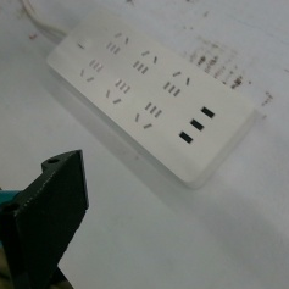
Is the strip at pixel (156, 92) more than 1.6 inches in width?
yes
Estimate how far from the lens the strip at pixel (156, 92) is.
The camera is 23.9 centimetres from the strip at pixel (156, 92).
